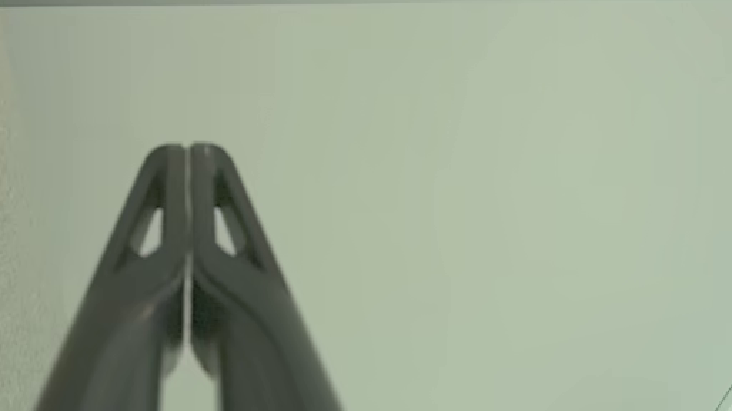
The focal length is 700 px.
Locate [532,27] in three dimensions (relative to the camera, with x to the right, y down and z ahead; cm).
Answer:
(16.9, -18.5, 76.4)

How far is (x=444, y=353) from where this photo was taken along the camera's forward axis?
1.11 metres

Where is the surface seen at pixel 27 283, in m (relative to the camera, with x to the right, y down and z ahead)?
(-0.206, 0.052, 0.405)

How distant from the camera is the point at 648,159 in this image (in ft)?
2.99

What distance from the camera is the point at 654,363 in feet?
3.92

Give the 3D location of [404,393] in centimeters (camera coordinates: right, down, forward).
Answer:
(5.6, 28.8, 116.5)

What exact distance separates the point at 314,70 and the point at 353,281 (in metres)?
0.34

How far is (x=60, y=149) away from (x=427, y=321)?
57.2 cm

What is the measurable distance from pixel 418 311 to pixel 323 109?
37.5cm

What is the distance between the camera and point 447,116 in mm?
825

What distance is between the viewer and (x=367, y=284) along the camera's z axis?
0.99 m

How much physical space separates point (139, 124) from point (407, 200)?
343 mm

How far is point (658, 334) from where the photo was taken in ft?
3.77

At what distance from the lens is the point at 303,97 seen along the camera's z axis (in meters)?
0.78

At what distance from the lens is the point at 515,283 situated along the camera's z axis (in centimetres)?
103.2

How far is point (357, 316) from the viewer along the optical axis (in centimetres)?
103.2
